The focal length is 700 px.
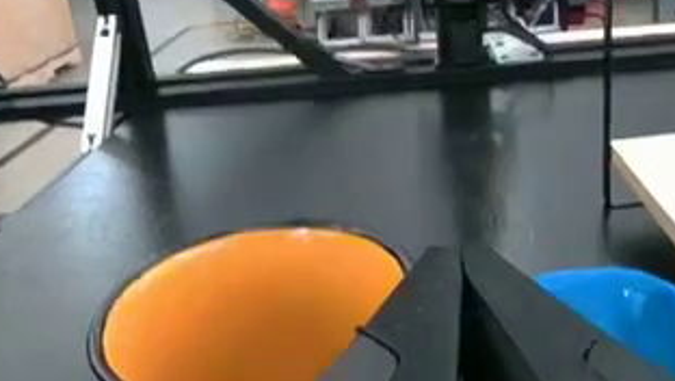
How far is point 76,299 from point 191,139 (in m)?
0.263

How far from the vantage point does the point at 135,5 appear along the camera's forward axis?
76.4 centimetres

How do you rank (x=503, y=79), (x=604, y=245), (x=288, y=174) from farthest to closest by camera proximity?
(x=503, y=79)
(x=288, y=174)
(x=604, y=245)

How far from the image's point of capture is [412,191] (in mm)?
530

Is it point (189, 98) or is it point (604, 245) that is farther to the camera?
point (189, 98)

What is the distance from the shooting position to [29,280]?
48.1cm

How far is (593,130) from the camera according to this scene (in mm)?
585

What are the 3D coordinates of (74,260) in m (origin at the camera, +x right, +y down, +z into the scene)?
(-0.180, 0.047, 0.498)

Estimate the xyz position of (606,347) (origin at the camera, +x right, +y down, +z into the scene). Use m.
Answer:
(0.027, 0.016, 0.069)

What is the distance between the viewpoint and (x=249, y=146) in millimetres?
655

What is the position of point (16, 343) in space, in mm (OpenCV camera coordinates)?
(-183, 86, 418)

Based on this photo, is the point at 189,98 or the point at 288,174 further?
the point at 189,98

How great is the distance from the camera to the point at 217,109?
30.24 inches

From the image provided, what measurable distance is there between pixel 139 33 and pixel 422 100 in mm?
322

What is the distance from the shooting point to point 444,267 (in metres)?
0.093

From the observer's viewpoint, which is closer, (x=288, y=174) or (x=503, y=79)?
(x=288, y=174)

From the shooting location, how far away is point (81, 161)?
67.3 cm

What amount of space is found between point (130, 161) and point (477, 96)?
341 mm

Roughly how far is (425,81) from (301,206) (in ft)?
0.897

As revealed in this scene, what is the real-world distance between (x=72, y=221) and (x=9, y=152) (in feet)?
9.937

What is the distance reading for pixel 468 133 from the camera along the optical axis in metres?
0.616

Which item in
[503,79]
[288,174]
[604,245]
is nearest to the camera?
[604,245]
